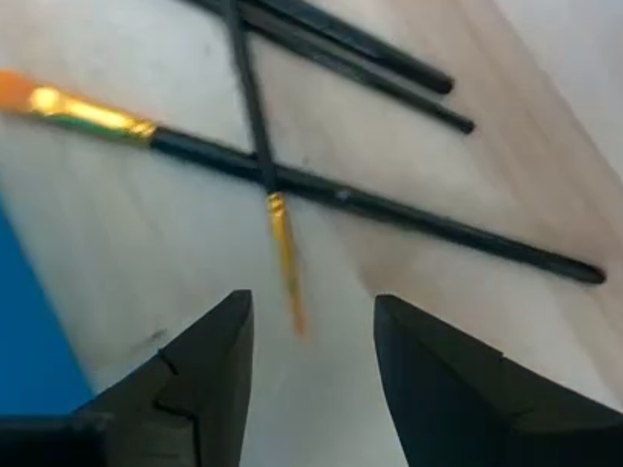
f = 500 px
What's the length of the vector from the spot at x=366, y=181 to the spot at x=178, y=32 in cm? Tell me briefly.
The distance separating the spot at x=366, y=181 and the spot at x=178, y=32 is roughly 7.1cm.
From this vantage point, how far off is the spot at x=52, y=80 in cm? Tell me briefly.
Along the camera's viewing axis, the spot at x=52, y=80 is 14.2cm out.
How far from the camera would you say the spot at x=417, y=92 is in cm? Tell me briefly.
Along the camera's viewing axis, the spot at x=417, y=92 is 14.2cm out.
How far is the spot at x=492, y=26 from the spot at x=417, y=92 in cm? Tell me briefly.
Between the spot at x=492, y=26 and the spot at x=417, y=92, the distance is 2.8cm.
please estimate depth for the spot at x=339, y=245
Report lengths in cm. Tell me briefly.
From the lens, the spot at x=339, y=245 is about 14.2cm away.
